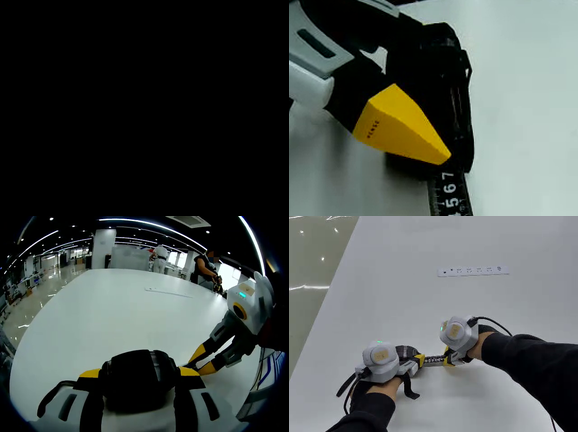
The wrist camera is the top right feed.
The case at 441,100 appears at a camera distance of 122 mm.
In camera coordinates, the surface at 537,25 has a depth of 290 mm.
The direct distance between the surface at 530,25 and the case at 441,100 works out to 241 mm.
